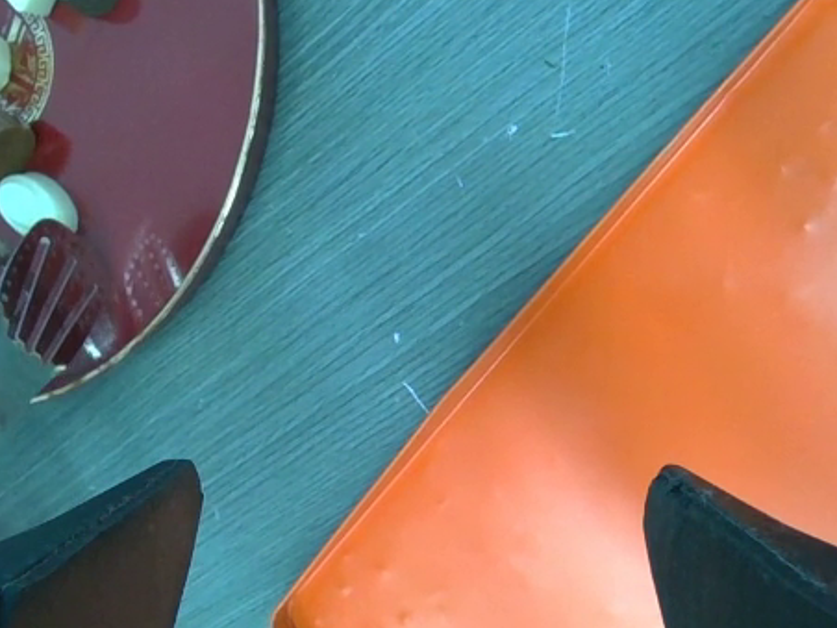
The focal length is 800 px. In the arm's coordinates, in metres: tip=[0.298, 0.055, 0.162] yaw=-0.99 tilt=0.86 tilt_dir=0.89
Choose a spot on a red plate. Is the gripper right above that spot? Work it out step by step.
Red plate: at (143, 84)
Where the gripper would land: (561, 407)
Error right in the image ≈ -0.171 m
Error up in the image ≈ 0.129 m
Image right, in the arm's axes = (cos(yaw), sin(yaw)) = (cos(-0.99), sin(-0.99)) = (0.549, -0.836)
Image up, in the arm's axes = (-sin(yaw), cos(yaw)) = (0.836, 0.549)
Move = error right × image right + error up × image up = -0.171 × (0.549, -0.836) + 0.129 × (0.836, 0.549) = (0.014, 0.214) m
Goal = tip + move = (0.298, 0.055) + (0.014, 0.214) = (0.312, 0.269) m
Distance to move = √(0.014² + 0.214²) = 0.214 m
Lined up (within 0.02 m)? 0.214 ≥ 0.02, so no
